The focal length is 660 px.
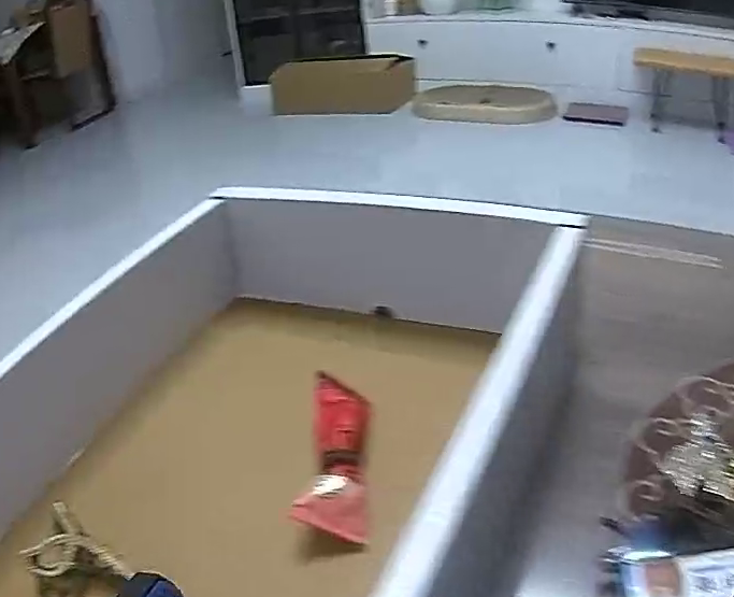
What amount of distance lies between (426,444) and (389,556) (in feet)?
0.300

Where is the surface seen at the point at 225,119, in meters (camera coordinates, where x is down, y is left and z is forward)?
(-1.015, 0.811, 3.597)

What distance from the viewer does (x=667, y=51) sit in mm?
2621

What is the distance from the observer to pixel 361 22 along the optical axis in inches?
132.79

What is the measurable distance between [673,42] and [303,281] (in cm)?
278.4

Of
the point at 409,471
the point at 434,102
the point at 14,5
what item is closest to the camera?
the point at 409,471

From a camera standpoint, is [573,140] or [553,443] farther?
[573,140]

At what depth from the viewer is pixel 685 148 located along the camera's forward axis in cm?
246.7

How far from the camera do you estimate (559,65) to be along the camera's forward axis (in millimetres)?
2944

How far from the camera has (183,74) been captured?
4.546 m

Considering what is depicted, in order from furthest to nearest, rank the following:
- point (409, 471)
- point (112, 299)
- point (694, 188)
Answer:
point (694, 188) > point (112, 299) > point (409, 471)

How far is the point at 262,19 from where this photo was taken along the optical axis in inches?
142.49

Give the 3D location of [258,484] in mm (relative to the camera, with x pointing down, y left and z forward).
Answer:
(120, 73, 418)

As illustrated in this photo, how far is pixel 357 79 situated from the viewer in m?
3.087

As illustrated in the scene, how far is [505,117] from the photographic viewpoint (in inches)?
111.99

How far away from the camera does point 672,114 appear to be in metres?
2.734

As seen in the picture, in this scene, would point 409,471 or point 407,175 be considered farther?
point 407,175

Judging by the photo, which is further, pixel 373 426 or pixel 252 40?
pixel 252 40

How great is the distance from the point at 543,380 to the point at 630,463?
96 mm

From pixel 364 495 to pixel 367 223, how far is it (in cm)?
22.5

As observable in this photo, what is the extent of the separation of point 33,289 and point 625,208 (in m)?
2.056

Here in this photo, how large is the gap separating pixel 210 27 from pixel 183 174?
2.109 m

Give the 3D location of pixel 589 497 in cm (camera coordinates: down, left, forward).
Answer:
(12.3, -13.8, 38.2)
